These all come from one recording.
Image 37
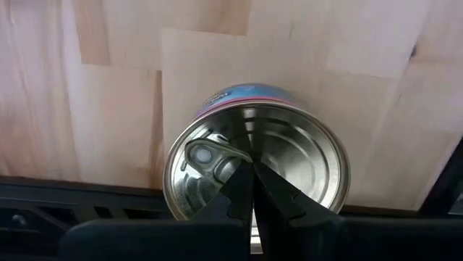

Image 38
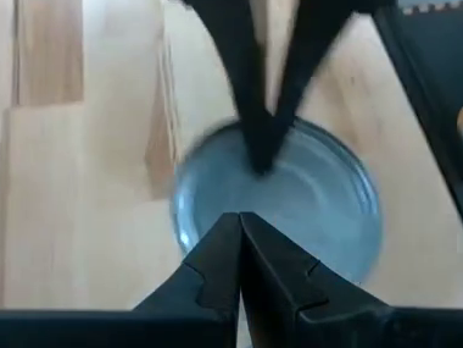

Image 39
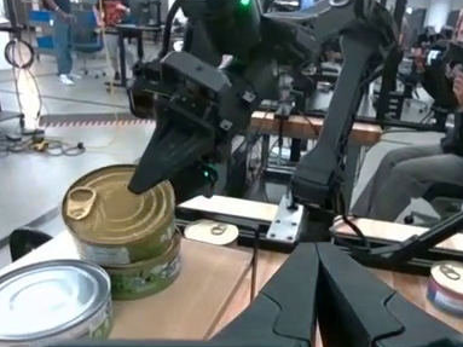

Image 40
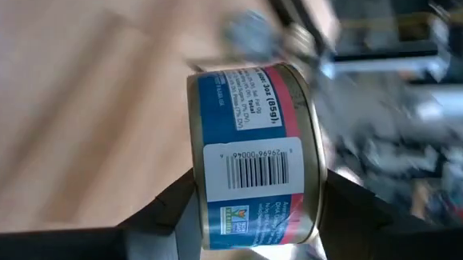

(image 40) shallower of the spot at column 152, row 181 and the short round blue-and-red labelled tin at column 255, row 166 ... the short round blue-and-red labelled tin at column 255, row 166
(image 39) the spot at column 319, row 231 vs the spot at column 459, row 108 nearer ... the spot at column 319, row 231
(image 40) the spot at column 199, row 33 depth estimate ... 39 cm
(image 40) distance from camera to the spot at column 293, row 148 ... 8 cm
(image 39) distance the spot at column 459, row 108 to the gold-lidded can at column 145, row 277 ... 193 cm
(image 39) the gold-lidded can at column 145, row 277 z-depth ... 32 cm
